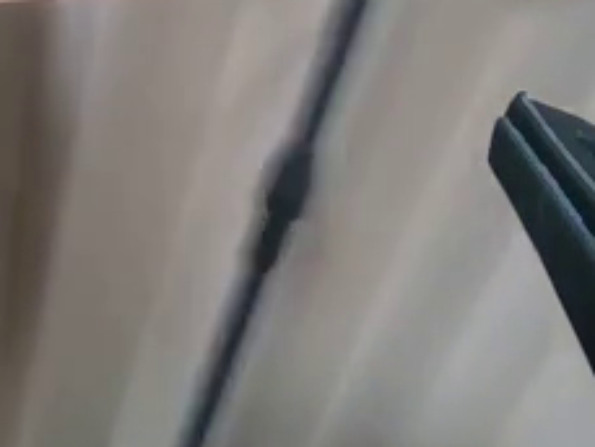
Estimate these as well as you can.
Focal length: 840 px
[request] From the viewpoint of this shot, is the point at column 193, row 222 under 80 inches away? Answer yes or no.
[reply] yes
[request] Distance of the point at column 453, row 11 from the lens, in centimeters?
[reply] 68.1 centimeters
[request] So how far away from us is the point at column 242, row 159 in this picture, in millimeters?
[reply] 760 millimeters
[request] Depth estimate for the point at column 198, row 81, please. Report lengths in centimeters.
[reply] 73.0 centimeters
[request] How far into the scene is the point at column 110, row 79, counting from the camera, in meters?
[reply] 0.748 meters
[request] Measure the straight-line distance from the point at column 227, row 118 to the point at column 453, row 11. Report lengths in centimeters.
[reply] 20.4 centimeters
